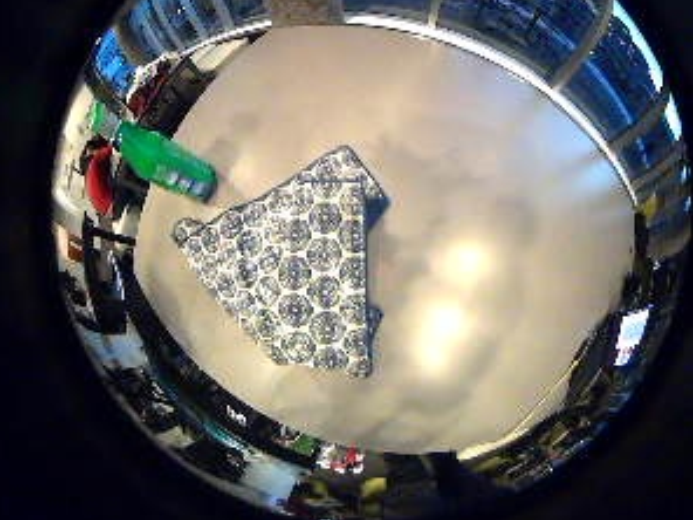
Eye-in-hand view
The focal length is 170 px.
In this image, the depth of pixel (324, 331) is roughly 20.4 cm.
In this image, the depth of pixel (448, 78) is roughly 19.0 cm.
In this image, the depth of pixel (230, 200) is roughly 26.1 cm.
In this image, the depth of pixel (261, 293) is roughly 23.0 cm.
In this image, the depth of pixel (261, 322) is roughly 22.6 cm.
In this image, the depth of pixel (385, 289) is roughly 23.3 cm.
